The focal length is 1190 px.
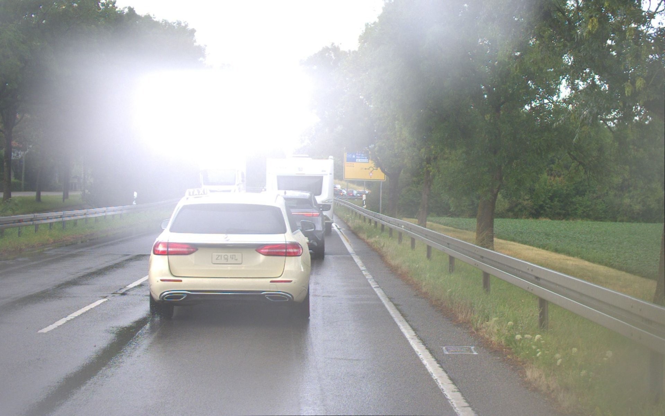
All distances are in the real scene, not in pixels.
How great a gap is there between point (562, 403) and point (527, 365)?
1.75 meters

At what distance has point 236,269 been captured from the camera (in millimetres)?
12653

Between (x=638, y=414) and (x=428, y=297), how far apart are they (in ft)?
29.8

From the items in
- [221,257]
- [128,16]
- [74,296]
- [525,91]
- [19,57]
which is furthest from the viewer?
[128,16]

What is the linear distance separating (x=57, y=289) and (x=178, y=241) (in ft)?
18.7

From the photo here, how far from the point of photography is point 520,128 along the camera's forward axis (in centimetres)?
3307

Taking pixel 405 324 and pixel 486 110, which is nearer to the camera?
pixel 405 324

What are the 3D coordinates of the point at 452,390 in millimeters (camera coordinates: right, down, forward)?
(918, 1393, 8923)

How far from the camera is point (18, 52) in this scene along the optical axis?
147 ft

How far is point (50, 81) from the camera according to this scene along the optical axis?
57.0 m

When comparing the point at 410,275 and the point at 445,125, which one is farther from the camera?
the point at 445,125

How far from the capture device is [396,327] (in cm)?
1311

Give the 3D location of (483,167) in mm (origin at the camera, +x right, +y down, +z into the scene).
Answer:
(4412, -1040, 34206)

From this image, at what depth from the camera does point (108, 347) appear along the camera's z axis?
36.8ft

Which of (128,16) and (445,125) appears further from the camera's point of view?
(128,16)

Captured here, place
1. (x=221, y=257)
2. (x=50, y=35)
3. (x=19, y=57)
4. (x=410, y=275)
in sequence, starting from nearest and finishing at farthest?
1. (x=221, y=257)
2. (x=410, y=275)
3. (x=19, y=57)
4. (x=50, y=35)

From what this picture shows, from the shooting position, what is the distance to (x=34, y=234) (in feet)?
105

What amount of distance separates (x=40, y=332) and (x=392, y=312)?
4608mm

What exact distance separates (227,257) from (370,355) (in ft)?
8.15

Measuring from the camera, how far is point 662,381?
918 centimetres

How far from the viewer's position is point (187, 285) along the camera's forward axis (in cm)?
1257

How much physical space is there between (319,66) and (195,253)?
63.7 m

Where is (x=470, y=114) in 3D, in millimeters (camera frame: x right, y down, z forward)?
(4376, -2753, 37034)
